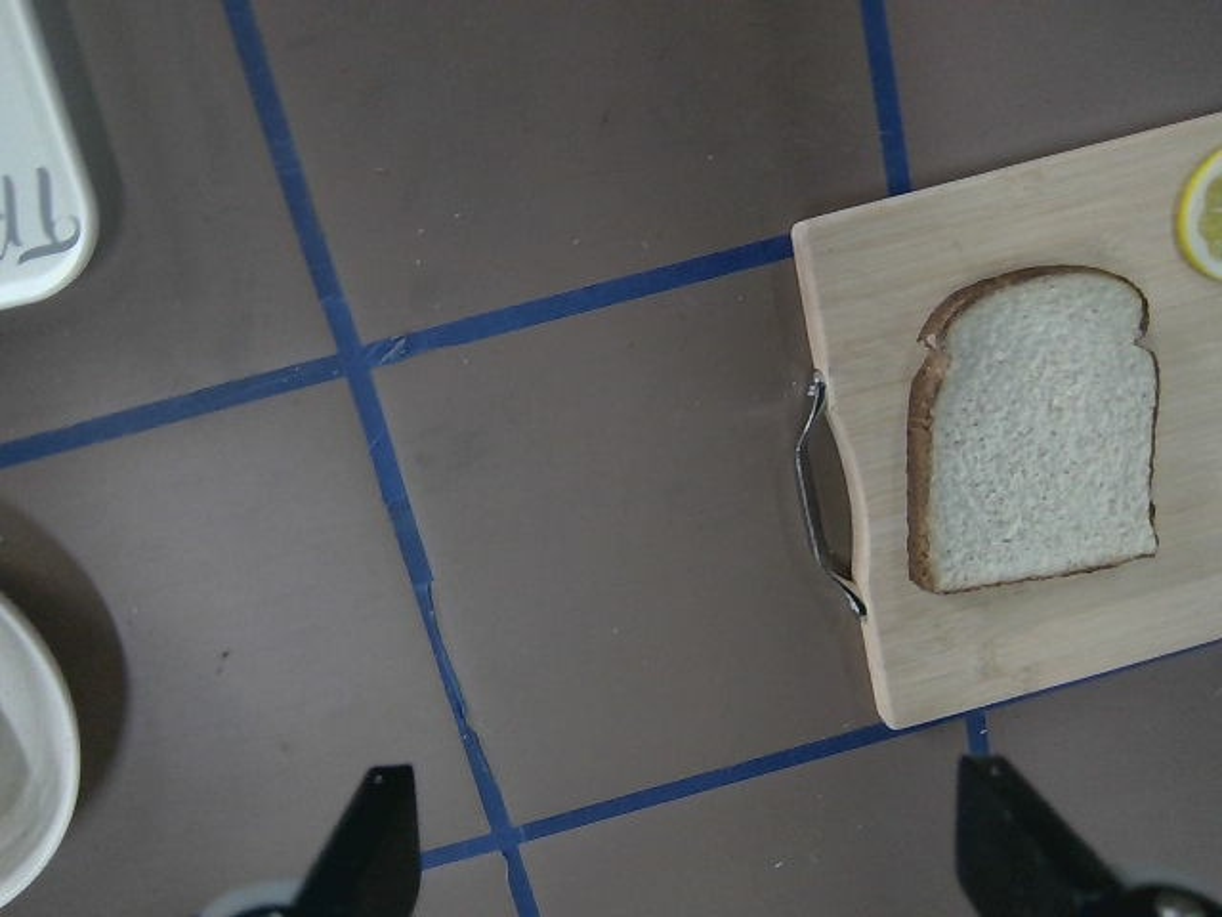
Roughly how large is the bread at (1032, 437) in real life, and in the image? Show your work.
Real size: about 13.4 cm
Edge pixels: (1032, 268), (1032, 577)
Size in the image = 577 - 268 = 309 px
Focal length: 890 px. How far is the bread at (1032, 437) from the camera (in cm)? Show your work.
Depth = focal length * real size / size in the image = 890 * 13.4 / 309 = 38.6 cm
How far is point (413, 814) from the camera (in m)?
0.144
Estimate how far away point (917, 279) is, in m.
0.363
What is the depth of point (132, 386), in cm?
35.9
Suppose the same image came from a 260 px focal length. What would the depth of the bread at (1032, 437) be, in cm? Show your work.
Depth = focal length * real size / size in the image = 260 * 13.4 / 309 = 11.3 cm
